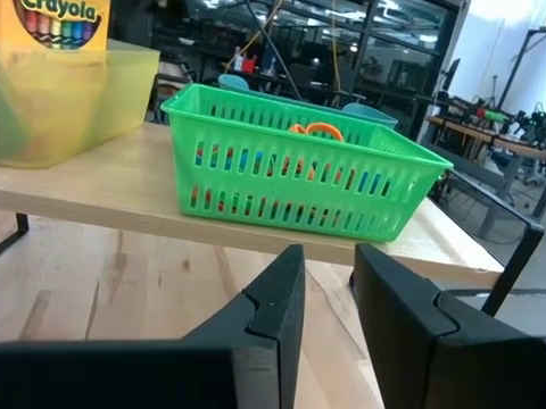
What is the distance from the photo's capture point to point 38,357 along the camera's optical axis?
0.035 metres

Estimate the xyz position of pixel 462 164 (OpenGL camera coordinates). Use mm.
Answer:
(1692, 361, -3193)

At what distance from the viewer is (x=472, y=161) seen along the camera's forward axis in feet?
10.723

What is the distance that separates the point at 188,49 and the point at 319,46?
1530 mm

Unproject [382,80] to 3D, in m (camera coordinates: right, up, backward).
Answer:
(1.406, 1.594, -4.648)

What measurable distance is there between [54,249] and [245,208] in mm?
288

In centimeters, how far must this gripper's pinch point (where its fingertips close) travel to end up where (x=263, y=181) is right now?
9.4

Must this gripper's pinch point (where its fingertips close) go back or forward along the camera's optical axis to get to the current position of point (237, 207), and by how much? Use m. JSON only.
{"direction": "forward", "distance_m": 0.095}

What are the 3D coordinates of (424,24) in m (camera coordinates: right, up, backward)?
(1.844, 2.191, -4.355)

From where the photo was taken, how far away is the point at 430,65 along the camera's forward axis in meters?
4.509

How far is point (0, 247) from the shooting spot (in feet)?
1.259

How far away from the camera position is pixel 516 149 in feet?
9.037

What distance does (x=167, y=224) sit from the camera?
203mm

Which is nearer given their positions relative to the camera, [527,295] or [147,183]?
[147,183]

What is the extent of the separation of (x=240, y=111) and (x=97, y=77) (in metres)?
0.097

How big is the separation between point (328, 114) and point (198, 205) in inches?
5.18

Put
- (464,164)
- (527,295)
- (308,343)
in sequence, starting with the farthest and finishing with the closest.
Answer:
(464,164) → (527,295) → (308,343)

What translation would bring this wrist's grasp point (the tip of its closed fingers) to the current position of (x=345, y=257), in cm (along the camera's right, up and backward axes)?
(2.3, -1.2, -10.5)

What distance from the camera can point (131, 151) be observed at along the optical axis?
291 mm

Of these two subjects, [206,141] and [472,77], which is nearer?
[206,141]

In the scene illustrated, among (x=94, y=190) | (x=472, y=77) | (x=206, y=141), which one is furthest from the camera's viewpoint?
(x=472, y=77)

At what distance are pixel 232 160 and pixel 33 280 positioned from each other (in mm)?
271

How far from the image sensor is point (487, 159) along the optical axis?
3182 mm

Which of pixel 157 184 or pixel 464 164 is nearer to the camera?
pixel 157 184

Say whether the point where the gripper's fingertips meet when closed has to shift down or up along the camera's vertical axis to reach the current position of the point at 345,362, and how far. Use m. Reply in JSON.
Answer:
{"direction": "down", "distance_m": 0.124}

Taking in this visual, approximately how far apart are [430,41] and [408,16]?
40.4 cm

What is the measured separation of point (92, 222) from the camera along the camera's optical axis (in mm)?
201
